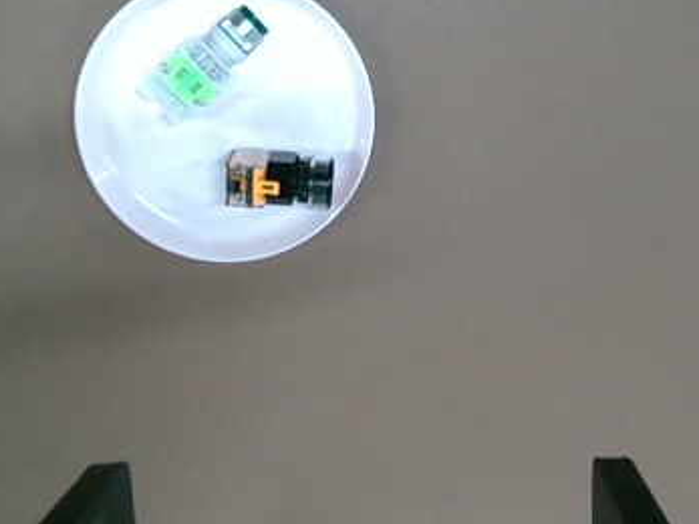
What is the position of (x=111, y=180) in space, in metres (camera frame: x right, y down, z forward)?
(-0.150, -0.052, 0.504)

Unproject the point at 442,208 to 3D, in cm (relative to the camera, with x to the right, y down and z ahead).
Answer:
(6.6, -3.8, 55.0)

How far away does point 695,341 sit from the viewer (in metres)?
0.615

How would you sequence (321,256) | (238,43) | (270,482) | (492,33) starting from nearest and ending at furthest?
(238,43) < (492,33) < (321,256) < (270,482)

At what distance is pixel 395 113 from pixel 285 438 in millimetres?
250

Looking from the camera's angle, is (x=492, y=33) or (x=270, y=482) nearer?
(x=492, y=33)

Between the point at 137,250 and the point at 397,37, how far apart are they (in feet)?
0.733

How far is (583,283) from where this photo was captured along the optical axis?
58.4cm

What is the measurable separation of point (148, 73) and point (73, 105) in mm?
51

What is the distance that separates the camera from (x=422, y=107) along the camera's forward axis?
526 mm

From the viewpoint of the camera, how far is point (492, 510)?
635 mm

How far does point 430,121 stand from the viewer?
0.530 metres

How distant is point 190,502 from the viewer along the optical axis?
0.594m

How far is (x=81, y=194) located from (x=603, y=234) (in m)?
0.368

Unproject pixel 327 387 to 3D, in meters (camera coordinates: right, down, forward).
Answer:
(-0.015, 0.091, 0.581)

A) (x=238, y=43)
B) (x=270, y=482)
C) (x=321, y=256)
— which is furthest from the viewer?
(x=270, y=482)

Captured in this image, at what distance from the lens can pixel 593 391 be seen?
0.615 meters

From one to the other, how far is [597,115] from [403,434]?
0.277 meters

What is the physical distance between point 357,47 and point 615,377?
1.081 feet

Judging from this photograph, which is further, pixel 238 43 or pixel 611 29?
pixel 611 29

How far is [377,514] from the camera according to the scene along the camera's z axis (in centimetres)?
62.0

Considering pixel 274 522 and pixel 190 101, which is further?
pixel 274 522

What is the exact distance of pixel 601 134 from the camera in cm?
54.9
